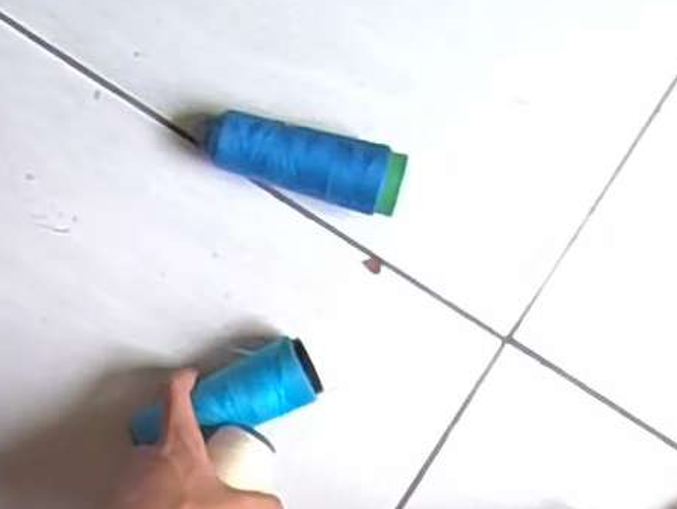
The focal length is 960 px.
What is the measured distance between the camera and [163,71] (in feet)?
1.929

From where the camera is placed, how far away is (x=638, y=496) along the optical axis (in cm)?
59.6

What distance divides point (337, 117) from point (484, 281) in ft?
0.444

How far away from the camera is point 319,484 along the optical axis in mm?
601

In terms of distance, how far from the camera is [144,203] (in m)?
0.588

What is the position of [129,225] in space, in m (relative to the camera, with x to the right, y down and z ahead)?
(-0.129, -0.018, 0.589)

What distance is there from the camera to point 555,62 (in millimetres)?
586

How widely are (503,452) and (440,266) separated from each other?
4.80 inches

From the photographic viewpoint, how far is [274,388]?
55.6cm

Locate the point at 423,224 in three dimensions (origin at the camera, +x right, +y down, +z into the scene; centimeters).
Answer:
(5.2, -1.9, 59.7)

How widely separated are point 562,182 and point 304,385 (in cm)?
19.8

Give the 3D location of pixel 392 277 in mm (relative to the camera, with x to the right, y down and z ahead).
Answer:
(33, 14, 601)

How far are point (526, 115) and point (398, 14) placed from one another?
10.0 centimetres

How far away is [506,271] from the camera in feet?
1.956

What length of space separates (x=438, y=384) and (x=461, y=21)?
224mm

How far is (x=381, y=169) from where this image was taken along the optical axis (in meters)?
0.557

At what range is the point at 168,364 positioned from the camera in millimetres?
592

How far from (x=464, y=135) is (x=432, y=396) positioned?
16.3 centimetres
